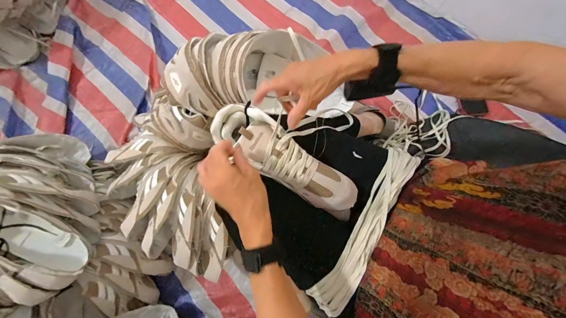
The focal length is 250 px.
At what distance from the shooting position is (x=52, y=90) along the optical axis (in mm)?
844

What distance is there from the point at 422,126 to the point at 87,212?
930mm

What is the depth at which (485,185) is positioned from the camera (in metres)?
0.271

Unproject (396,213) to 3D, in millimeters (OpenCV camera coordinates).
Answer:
(176, 85, 387)

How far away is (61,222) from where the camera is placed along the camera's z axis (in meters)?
0.538

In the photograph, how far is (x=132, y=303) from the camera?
0.632 m

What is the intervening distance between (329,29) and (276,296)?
811mm

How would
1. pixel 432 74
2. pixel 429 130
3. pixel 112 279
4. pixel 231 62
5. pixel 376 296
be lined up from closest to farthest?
pixel 432 74, pixel 376 296, pixel 231 62, pixel 112 279, pixel 429 130

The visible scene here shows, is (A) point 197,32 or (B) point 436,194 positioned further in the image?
(A) point 197,32

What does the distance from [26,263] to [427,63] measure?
0.867 m

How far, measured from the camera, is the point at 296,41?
0.452m

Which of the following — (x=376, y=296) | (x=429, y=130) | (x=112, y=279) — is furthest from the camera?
(x=429, y=130)

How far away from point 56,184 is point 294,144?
57.5 cm

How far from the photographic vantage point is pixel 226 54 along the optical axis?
458mm

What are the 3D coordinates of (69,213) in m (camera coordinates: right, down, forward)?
(-0.475, 0.121, 0.556)

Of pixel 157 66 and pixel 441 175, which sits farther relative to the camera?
pixel 157 66

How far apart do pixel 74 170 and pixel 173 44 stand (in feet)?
1.763

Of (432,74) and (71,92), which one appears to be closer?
(432,74)

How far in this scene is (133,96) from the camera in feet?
2.805

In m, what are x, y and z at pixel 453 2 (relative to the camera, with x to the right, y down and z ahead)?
(0.595, -0.545, 0.870)

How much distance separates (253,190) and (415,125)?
628 millimetres

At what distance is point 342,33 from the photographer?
2.794 ft

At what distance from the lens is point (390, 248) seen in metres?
0.358
